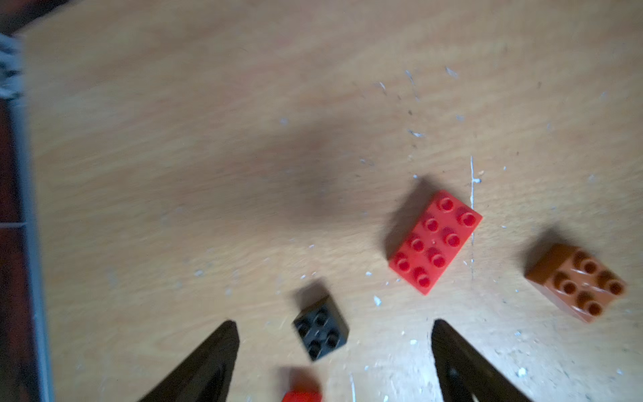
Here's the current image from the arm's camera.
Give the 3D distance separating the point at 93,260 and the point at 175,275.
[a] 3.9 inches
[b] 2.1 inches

[a]

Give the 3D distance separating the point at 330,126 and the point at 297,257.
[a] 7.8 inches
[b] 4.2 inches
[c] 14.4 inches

[b]

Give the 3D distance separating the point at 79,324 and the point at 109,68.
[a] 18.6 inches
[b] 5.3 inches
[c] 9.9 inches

[c]

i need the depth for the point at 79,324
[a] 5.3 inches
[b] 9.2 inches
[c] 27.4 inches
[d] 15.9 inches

[b]

